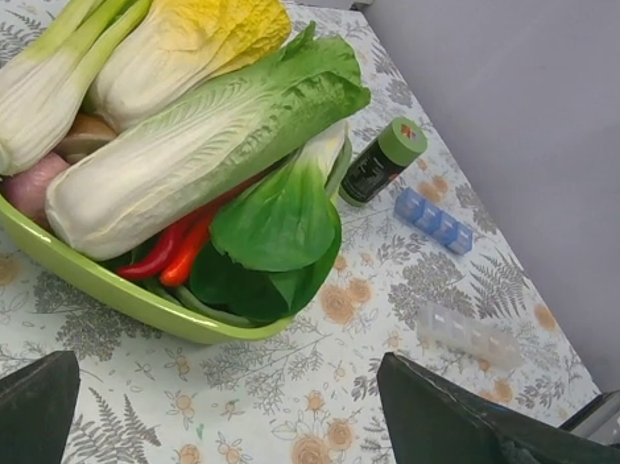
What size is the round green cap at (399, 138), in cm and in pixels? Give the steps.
Real size: about 4.4 cm
Endpoints: (388, 127), (417, 156)
Size in pixels = sqrt((417 - 388)^2 + (156 - 127)^2) = 41 px
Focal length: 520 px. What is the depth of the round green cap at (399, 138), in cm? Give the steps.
Distance from the camera = focal length * real size / size in pixels = 520 * 4.4 / 41 = 55.8 cm
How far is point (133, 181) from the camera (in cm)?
34.5
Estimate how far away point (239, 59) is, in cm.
47.2
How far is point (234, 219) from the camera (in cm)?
39.7
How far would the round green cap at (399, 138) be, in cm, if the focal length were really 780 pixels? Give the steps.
Distance from the camera = focal length * real size / size in pixels = 780 * 4.4 / 41 = 83.7 cm
